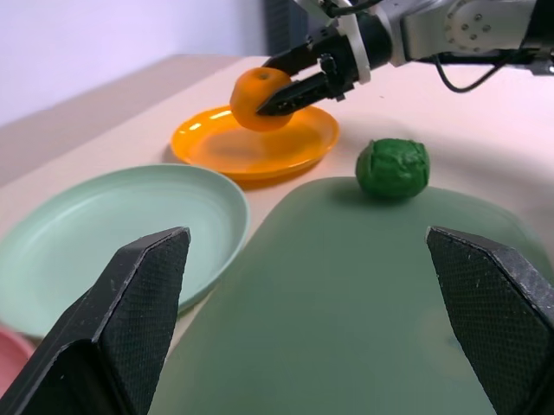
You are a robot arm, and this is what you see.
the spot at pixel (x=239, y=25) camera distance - 1.07 m.
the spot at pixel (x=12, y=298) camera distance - 0.23 m.
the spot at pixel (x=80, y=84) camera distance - 0.64 m.
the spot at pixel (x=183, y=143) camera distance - 0.41 m.
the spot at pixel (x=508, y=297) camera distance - 0.07 m.
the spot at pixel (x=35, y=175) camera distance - 0.40 m.
